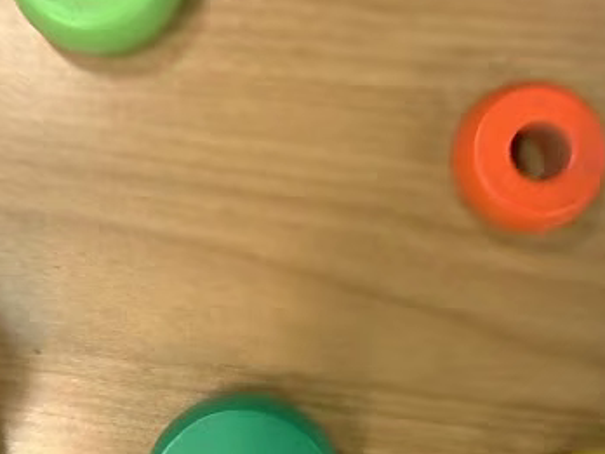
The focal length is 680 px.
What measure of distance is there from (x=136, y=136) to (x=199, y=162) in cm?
2.1

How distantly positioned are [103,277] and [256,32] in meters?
0.090

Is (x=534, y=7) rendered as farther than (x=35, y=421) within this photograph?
Yes

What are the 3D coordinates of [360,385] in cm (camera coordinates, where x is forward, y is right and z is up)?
(20.6, 1.8, -4.9)

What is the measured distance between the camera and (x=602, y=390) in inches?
8.26

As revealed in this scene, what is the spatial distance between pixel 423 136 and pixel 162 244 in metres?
0.087

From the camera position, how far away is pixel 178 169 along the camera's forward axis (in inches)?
8.29

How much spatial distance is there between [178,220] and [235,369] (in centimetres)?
5.0

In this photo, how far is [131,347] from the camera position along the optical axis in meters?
0.204

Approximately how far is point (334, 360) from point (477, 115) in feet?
0.273

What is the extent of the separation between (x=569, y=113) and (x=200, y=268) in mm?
115

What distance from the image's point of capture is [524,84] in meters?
0.199

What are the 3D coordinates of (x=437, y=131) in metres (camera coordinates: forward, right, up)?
(0.216, 0.041, 0.029)

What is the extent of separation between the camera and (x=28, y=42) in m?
0.213

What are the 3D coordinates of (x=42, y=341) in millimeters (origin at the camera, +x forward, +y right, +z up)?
(203, -81, -36)

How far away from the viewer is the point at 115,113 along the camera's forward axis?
211mm

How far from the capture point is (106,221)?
208 mm

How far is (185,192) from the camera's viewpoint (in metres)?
0.210

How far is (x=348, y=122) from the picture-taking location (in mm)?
214
